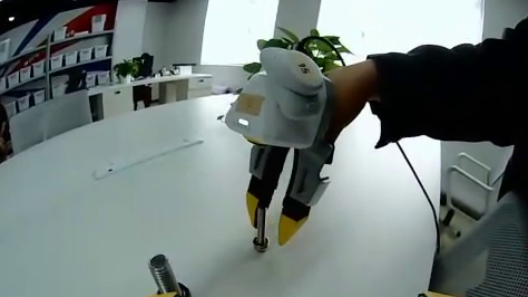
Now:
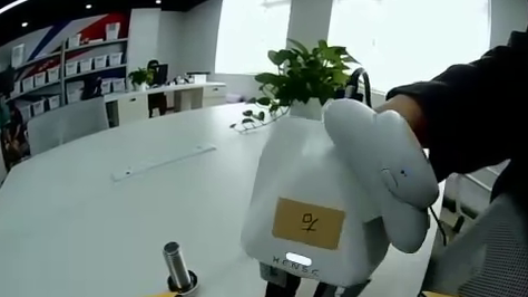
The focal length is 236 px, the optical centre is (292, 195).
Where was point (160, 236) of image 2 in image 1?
[146, 241]
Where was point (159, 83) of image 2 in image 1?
[145, 75]
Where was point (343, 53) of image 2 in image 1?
[336, 42]
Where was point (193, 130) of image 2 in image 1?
[179, 122]
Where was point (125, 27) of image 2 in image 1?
[111, 19]
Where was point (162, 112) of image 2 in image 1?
[146, 104]
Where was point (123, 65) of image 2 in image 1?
[108, 57]
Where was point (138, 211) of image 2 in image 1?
[122, 213]
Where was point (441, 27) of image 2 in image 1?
[433, 20]
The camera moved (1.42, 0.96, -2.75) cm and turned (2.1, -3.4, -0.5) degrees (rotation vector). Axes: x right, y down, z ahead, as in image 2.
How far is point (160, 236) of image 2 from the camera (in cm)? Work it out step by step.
Same point in image 1: (146, 241)
Lens distortion: too large to triangulate
Depth by eye ≈ 29.7 cm
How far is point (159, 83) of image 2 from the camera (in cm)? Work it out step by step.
Same point in image 1: (145, 75)
Lens distortion: too large to triangulate
Depth by eye ≈ 260.7 cm
